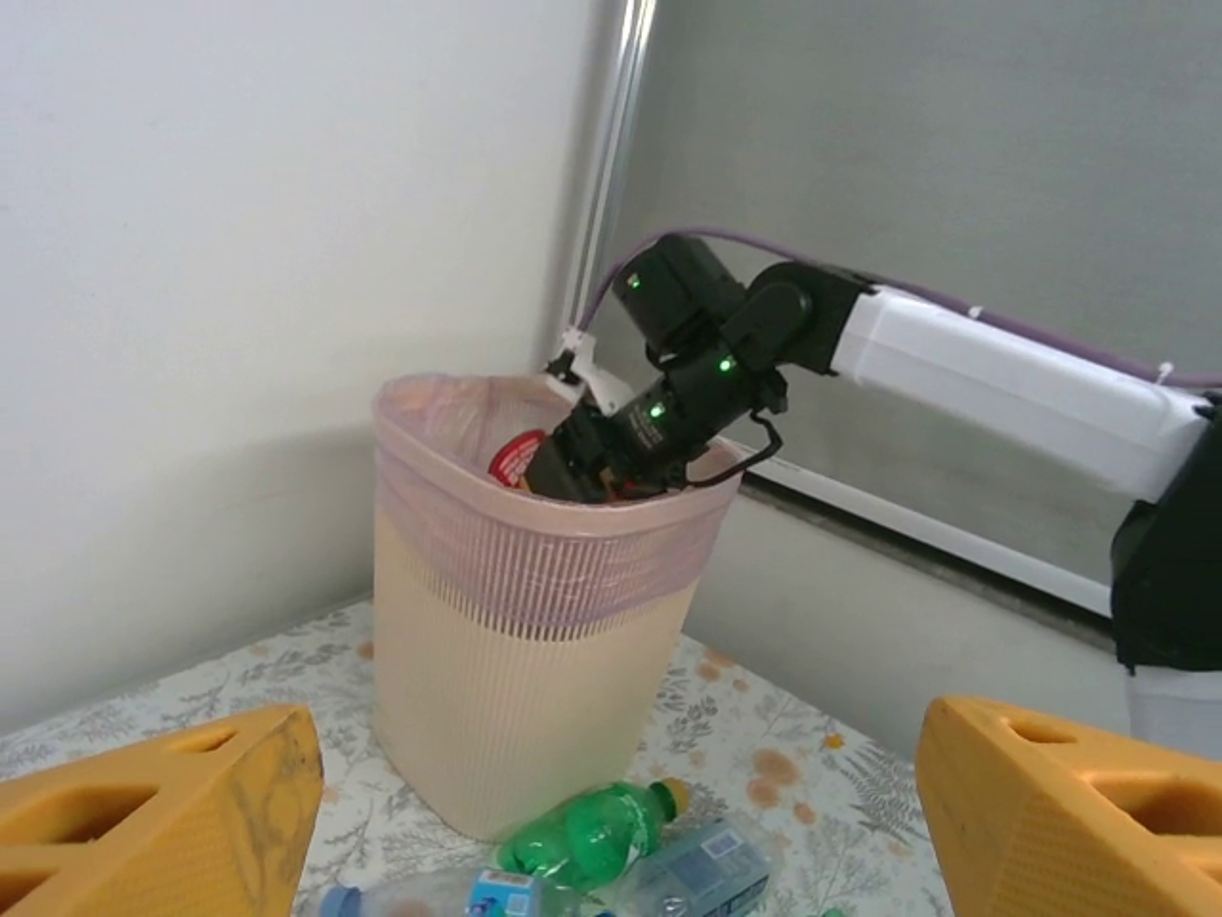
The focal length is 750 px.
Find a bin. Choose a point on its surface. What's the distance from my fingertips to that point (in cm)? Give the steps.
Where the fingertips would meet: pixel (618, 738), depth ≈ 9.3 cm
Bin: pixel (527, 612), depth ≈ 48.4 cm
Forward = object depth - fingertip depth = 48.4 - 9.3 = 39.1 cm
Right of the fingertips ≈ -5.0 cm
Down from the fingertips ≈ 6.4 cm
Straight-line distance = √(forward² + right² + down²) = √(39.1² + (-5.0)² + 6.4²) = 39.9 cm
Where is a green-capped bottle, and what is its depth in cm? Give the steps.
Position in the image: (583, 845)
Edges: (575, 797), (622, 874)
Size in pixels = √((622 - 575)² + (874 - 797)²) = 90 px
Real size ≈ 6.2 cm
Depth = focal length × real size / size in pixels = 750 × 6.2 / 90 = 51.7 cm
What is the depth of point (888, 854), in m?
0.64
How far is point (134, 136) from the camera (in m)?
0.55
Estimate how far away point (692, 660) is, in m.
0.85
